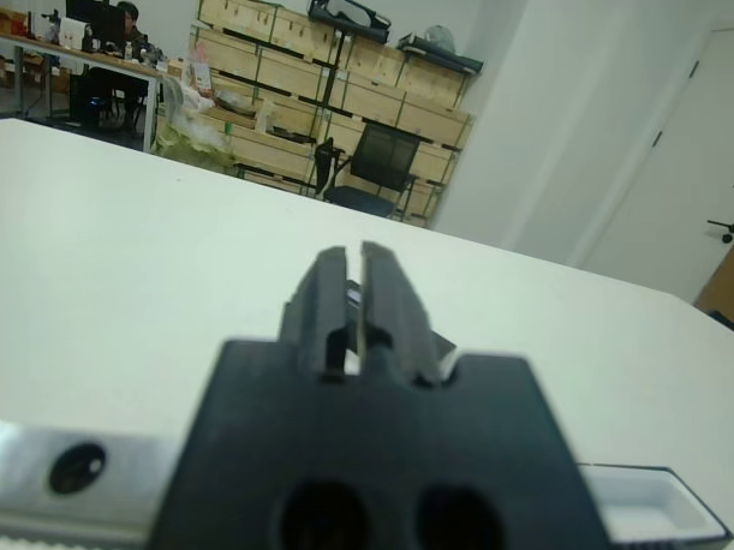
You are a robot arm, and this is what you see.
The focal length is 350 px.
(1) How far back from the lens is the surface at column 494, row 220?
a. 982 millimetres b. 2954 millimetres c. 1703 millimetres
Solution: b
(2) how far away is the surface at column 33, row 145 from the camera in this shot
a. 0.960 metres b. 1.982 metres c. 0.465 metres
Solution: c
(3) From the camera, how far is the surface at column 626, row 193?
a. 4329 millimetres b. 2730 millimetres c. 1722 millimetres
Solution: b
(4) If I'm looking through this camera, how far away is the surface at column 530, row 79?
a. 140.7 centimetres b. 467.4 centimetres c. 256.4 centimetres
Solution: c
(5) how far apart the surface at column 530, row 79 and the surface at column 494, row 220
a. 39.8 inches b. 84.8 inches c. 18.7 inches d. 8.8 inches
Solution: a
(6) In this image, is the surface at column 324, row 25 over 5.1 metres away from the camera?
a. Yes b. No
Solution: b
